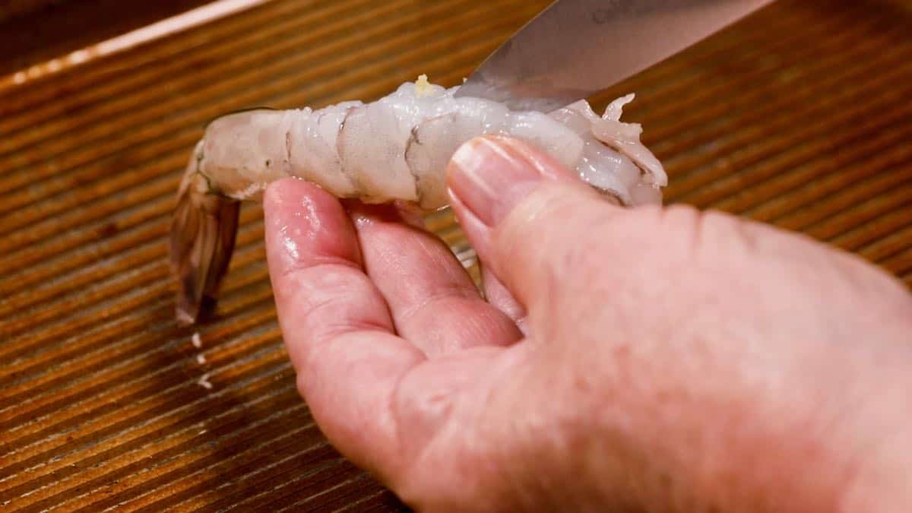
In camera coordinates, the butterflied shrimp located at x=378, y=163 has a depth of 30.4 cm.
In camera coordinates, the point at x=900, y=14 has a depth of 43.3 cm.
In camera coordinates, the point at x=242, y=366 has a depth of 35.2 cm.
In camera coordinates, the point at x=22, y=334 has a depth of 36.0 cm.
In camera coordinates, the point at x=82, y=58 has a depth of 44.0 cm.
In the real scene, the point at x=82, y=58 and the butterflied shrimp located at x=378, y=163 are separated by 17.3 cm, point to point.
